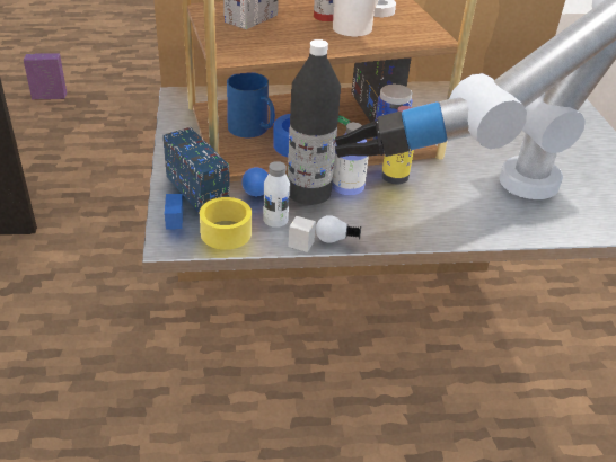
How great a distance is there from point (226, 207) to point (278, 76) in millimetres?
724

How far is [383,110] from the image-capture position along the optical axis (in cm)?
146.7

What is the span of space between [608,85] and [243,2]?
52.40 inches

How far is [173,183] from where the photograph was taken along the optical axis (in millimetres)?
1391

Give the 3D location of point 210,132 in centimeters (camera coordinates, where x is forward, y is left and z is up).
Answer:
(132.0, 18.5, 18.8)

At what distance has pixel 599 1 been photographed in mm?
1271

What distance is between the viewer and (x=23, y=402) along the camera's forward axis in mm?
1909

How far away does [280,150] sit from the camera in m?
1.469

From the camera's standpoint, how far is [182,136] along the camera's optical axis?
134.8 cm

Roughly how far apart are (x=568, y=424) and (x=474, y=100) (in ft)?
3.926

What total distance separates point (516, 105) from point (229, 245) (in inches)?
20.80

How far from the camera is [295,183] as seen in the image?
134.5cm

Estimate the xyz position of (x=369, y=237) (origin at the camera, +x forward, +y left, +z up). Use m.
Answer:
(1.295, -0.112, -0.011)

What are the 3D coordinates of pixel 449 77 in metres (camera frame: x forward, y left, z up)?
(1.973, -0.389, 0.425)

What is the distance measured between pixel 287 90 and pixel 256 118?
0.854 ft

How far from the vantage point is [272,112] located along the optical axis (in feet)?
4.818

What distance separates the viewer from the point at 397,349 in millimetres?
2153

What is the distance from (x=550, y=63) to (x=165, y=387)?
1.349m
